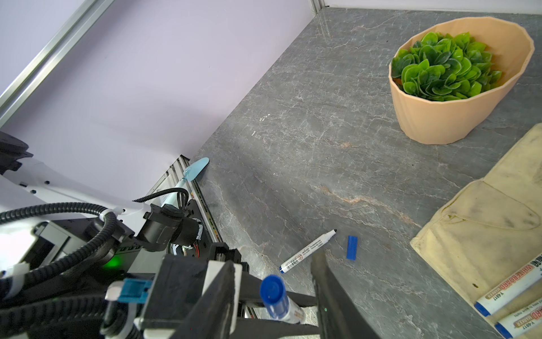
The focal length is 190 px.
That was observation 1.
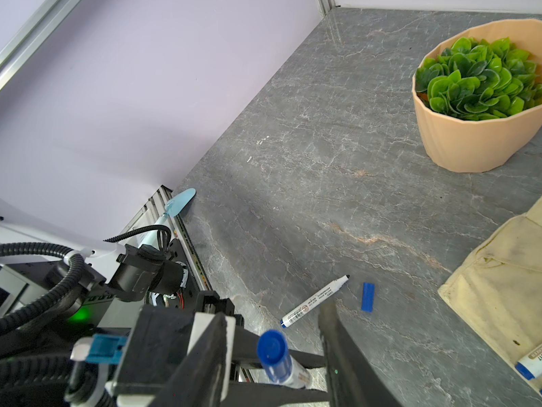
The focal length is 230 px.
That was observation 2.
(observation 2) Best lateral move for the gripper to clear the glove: left.
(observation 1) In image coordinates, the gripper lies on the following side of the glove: left.
